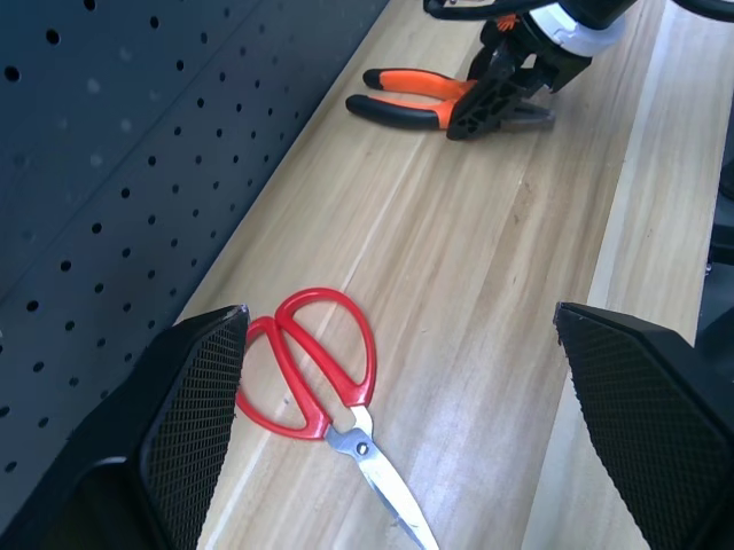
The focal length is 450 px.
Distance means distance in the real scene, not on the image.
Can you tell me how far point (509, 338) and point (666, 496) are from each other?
0.18 metres

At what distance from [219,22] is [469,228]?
0.625 feet

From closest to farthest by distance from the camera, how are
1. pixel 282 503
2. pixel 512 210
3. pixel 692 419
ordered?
pixel 692 419, pixel 282 503, pixel 512 210

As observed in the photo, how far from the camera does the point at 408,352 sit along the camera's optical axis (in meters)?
0.26

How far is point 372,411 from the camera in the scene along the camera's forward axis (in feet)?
0.81

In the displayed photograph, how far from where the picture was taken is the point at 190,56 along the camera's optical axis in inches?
9.71

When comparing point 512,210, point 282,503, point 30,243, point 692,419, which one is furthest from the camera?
point 512,210

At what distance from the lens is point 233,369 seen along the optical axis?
0.09 meters

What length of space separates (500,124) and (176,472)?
11.78 inches

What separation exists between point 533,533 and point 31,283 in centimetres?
25.9

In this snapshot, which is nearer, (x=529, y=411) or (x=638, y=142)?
(x=529, y=411)

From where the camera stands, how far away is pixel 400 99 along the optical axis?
352 mm

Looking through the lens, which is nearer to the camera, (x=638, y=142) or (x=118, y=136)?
(x=118, y=136)

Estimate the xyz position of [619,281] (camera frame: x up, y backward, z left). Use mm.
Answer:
(-3, -252, -141)

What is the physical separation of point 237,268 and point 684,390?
28.2 centimetres

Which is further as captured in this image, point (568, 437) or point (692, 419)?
point (568, 437)

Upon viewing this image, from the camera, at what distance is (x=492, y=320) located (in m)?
0.26

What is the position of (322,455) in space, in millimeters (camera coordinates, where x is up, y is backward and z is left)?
(-96, -240, 24)

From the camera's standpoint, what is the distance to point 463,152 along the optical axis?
0.32m

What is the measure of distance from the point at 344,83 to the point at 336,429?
0.28 metres

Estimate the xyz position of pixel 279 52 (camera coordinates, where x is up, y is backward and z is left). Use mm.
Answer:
(158, -318, 62)

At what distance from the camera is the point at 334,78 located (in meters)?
0.39

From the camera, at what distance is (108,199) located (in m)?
0.23
